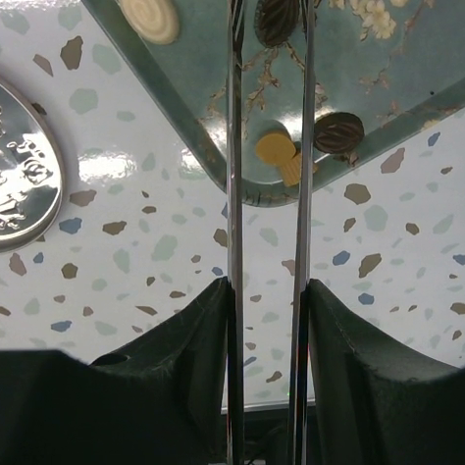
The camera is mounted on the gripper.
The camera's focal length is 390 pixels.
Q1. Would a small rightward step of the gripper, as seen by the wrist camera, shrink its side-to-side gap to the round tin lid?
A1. No.

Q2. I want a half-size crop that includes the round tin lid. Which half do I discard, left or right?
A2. Right.

